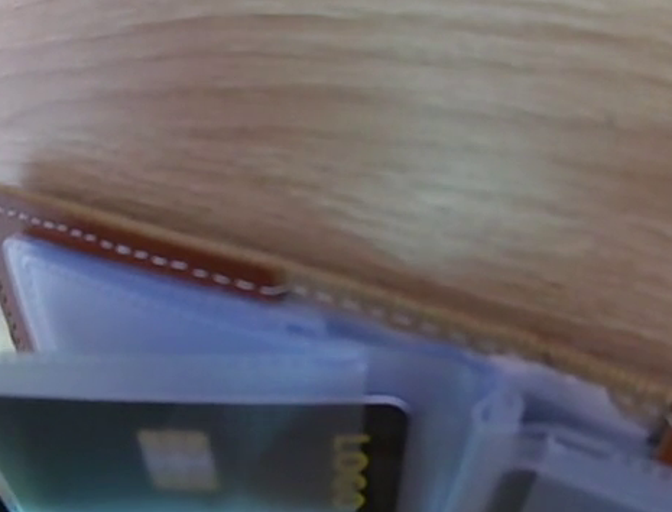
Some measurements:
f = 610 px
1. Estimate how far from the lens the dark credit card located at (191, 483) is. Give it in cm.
7.4
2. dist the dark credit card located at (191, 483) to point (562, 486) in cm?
4.6
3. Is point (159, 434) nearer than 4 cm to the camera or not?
no
